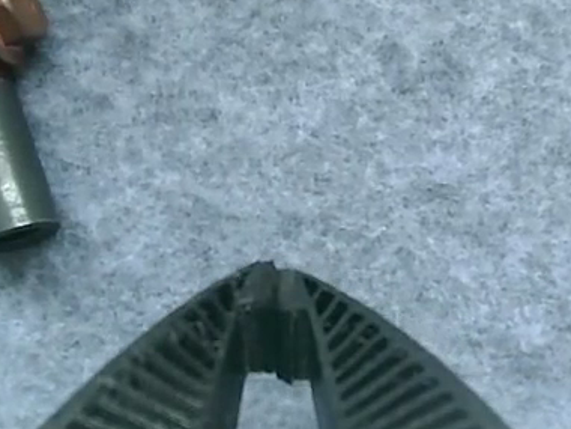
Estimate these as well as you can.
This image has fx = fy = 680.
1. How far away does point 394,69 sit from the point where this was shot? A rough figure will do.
Point 394,69 is at a depth of 144 millimetres.
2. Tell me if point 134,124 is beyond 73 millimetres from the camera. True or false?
True
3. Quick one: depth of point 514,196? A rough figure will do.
Seen from the camera, point 514,196 lies at a depth of 137 millimetres.
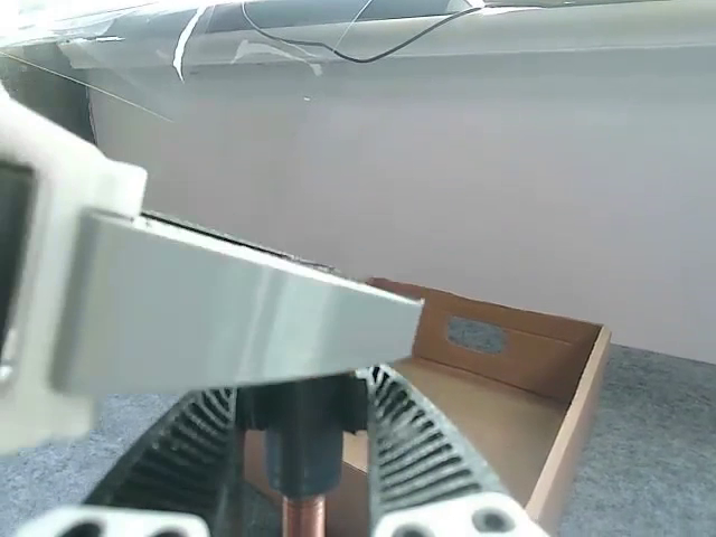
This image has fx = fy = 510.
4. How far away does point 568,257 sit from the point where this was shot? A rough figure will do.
Point 568,257 is at a depth of 455 millimetres.
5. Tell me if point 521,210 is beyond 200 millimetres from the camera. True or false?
True
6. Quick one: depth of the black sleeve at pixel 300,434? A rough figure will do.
Seen from the camera, the black sleeve at pixel 300,434 lies at a depth of 110 millimetres.
